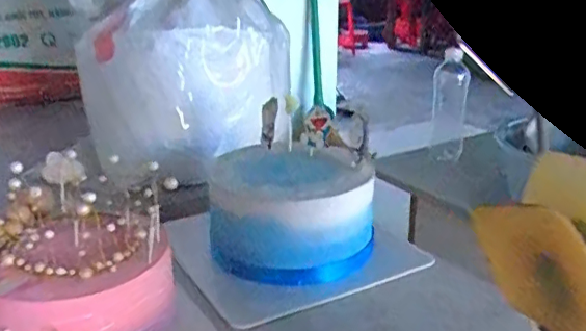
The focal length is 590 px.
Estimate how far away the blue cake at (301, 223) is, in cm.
73.1
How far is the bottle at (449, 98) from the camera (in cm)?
115.9
